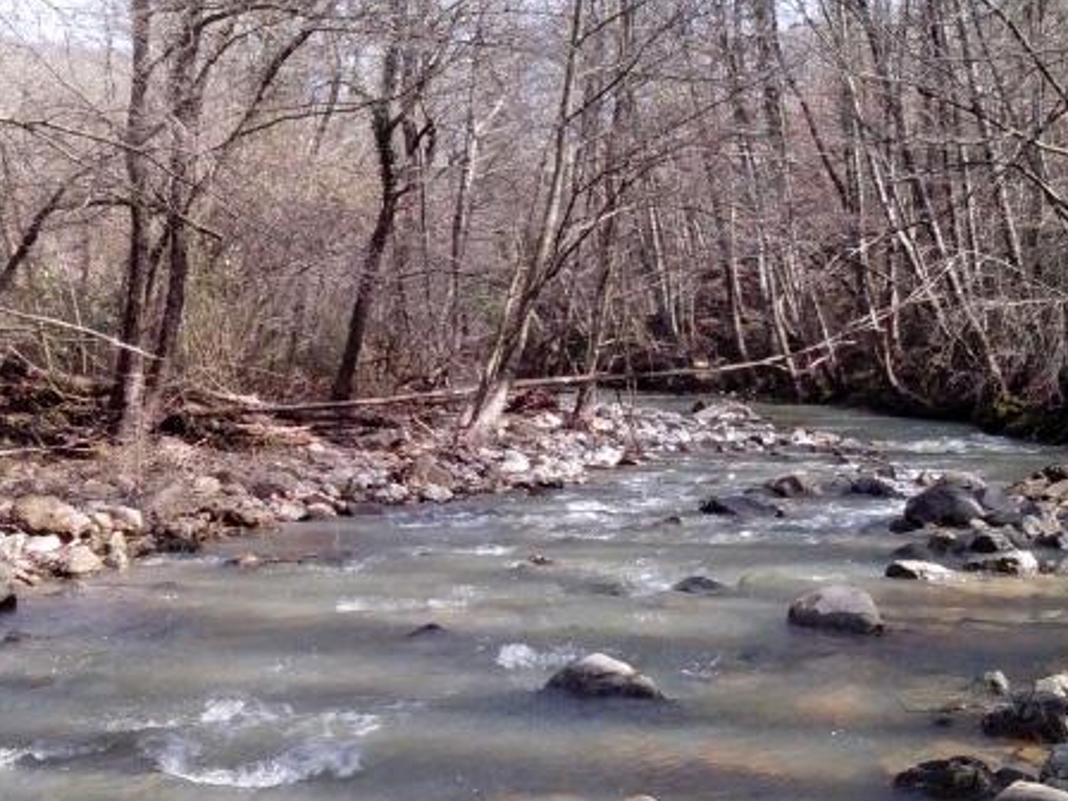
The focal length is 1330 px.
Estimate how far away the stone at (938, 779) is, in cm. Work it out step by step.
Edge pixels: (893, 779), (995, 779)
Actual span ≈ 38.5 cm
Span in pixels = 995 - 893 = 102 px
Depth = focal length × actual span / span in pixels = 1330 × 38.5 / 102 = 502.0 cm
